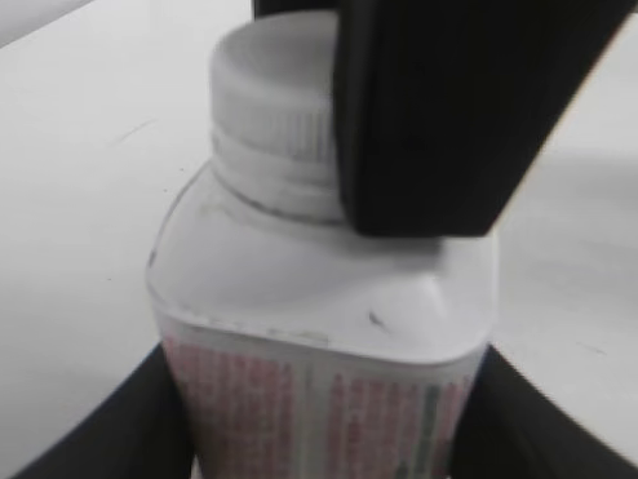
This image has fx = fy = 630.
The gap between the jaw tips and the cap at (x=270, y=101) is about 6 centimeters.
